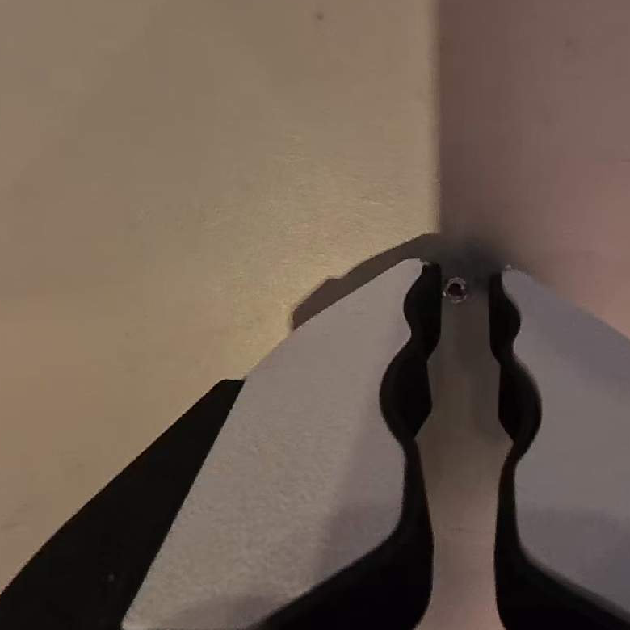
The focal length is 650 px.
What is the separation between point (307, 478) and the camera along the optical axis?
0.263 ft

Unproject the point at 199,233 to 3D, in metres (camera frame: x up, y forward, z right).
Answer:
(0.017, 0.150, -0.022)

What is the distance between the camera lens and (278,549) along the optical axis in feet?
0.24

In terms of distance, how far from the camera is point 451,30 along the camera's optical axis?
13.3 centimetres

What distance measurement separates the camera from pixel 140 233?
0.15m

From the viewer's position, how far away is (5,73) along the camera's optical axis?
0.496 feet

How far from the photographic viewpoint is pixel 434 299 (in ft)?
0.40

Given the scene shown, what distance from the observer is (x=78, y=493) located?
0.17 metres

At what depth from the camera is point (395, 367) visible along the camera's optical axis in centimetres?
9.6

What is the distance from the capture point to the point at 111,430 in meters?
0.16
